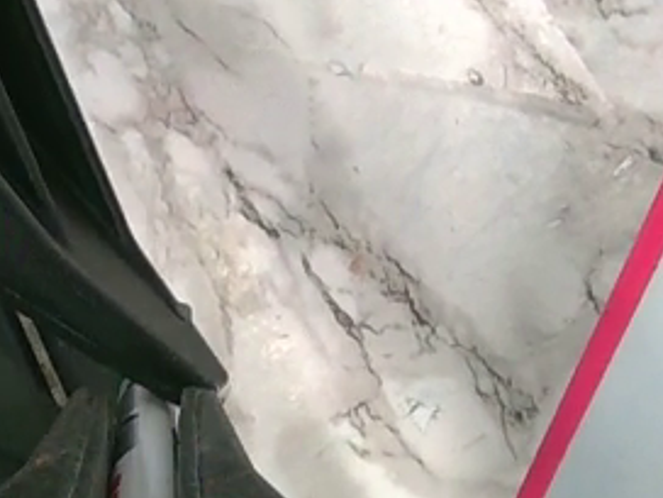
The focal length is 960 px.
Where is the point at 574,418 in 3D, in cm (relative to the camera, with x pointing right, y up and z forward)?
(5.5, -3.9, 23.0)

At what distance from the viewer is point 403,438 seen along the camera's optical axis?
30.2cm

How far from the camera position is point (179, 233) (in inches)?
12.86

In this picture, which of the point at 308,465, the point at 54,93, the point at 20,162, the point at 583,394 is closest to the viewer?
the point at 20,162

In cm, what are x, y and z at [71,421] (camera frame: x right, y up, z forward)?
(-3.5, -2.3, 12.3)

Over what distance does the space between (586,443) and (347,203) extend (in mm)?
115

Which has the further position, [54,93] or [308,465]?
[308,465]

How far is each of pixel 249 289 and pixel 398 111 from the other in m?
0.075

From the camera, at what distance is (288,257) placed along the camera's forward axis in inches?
12.45

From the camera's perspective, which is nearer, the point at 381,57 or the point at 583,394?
the point at 583,394

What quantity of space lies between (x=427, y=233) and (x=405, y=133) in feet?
0.107

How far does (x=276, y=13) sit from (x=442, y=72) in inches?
2.36

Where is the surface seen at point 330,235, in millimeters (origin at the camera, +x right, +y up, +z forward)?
(-1, 4, 314)

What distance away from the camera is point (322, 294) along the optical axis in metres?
0.312

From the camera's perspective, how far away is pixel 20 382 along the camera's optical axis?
163mm

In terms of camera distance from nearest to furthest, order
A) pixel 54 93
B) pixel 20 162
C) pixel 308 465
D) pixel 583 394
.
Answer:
1. pixel 20 162
2. pixel 54 93
3. pixel 583 394
4. pixel 308 465

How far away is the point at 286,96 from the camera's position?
32.2 centimetres

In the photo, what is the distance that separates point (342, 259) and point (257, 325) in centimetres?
3.6

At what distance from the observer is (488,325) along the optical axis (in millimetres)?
300

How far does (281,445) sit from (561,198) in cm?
11.6

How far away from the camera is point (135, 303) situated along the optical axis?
142 millimetres

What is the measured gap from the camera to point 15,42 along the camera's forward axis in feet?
0.521
